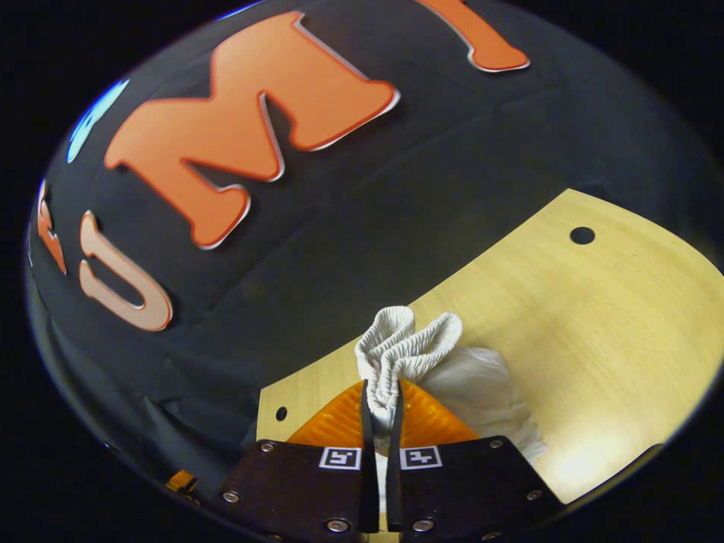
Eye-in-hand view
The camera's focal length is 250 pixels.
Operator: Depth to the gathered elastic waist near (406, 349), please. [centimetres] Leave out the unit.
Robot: 15.1
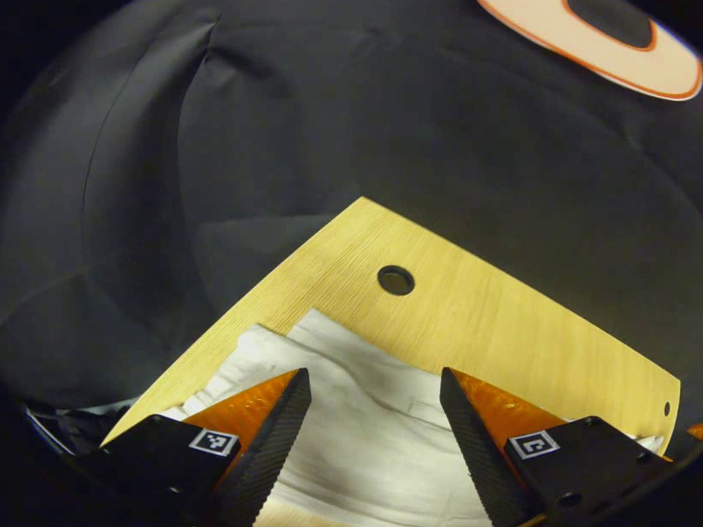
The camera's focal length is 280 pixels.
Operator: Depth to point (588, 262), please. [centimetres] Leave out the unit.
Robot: 29.2
